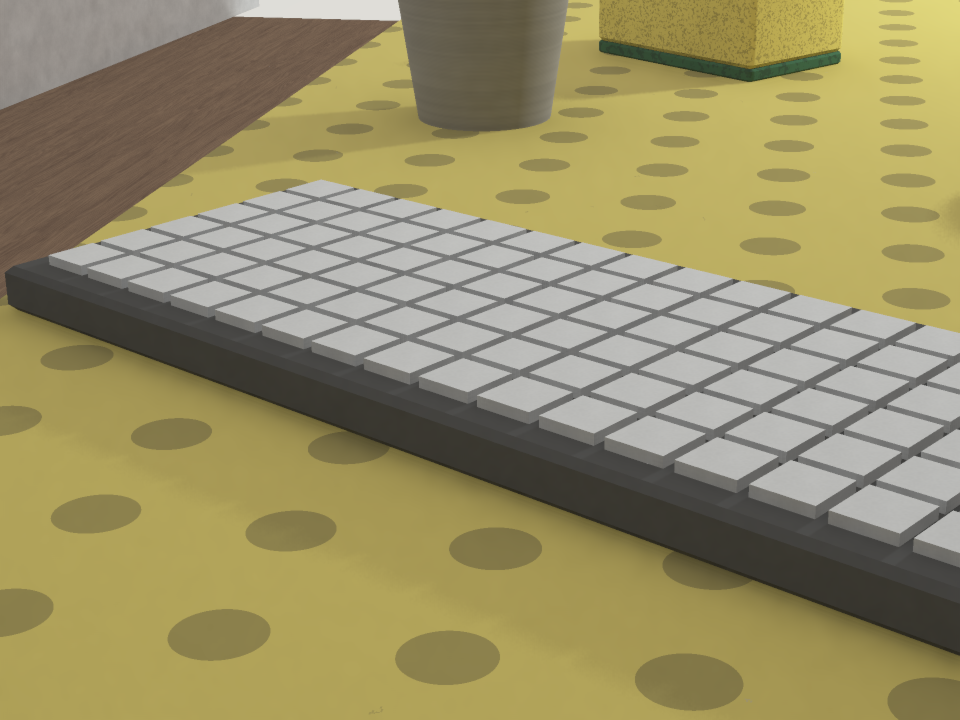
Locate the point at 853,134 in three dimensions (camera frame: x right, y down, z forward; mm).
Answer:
(154, -93, 714)

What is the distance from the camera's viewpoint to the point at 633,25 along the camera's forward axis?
2.822 feet

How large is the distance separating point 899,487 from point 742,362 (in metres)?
0.08

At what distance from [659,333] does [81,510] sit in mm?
152

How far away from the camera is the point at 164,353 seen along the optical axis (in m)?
0.47

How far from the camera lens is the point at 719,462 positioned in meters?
0.37

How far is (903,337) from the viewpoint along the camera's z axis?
44.8cm

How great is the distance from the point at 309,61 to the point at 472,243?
4.43m

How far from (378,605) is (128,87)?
437.3 cm

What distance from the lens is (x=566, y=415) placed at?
0.40 meters

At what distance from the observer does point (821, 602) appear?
34.5 centimetres

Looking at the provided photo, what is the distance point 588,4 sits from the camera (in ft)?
3.35

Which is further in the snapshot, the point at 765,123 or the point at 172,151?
the point at 172,151

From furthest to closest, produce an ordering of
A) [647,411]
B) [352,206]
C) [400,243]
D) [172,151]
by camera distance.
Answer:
[172,151]
[352,206]
[400,243]
[647,411]

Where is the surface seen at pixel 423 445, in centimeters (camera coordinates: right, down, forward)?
(-1.3, 2.0, 41.1)

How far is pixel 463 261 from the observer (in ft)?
1.66

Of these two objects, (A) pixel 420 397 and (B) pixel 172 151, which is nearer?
(A) pixel 420 397
